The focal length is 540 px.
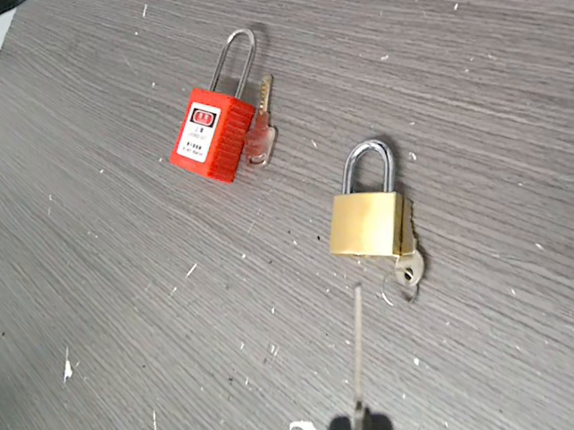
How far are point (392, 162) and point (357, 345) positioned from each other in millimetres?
77

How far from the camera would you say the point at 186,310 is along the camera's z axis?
0.337m

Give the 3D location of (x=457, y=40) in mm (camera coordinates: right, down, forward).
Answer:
(80, -77, 240)

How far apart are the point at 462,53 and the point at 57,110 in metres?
0.372

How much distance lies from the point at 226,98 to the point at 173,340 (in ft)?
0.440

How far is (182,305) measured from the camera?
1.111 feet

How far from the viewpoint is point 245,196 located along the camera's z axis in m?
0.318

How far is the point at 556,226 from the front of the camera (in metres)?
0.201

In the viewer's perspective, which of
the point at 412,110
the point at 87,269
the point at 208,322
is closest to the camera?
the point at 412,110

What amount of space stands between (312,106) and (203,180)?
3.48 inches

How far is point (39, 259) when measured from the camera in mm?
459

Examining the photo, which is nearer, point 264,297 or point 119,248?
point 264,297

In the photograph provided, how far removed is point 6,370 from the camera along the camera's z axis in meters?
0.459

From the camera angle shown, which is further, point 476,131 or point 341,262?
point 341,262

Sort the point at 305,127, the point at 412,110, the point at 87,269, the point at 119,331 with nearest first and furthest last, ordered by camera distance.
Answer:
1. the point at 412,110
2. the point at 305,127
3. the point at 119,331
4. the point at 87,269

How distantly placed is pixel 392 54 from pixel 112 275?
0.236 m

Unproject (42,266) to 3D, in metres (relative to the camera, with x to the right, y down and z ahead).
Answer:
(-0.183, 0.033, 0.456)

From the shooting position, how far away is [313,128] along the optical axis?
0.292 meters

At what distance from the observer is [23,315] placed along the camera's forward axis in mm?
459

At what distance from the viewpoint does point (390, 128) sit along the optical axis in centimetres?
25.9

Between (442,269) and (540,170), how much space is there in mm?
57

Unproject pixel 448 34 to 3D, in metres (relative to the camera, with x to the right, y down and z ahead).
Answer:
(0.077, -0.081, 0.244)
